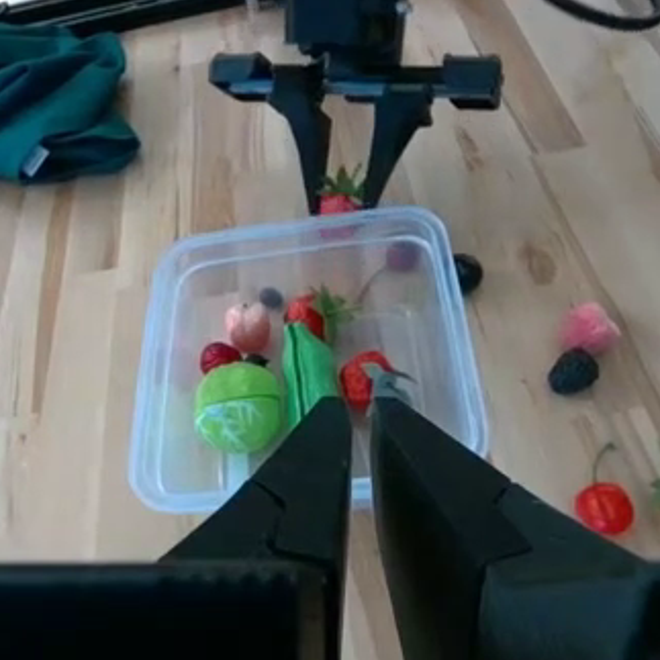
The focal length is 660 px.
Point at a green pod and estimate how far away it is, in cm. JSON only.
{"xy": [307, 354], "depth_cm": 39.3}
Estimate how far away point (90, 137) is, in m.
0.551
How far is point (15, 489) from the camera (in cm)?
40.1
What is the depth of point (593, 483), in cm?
34.4
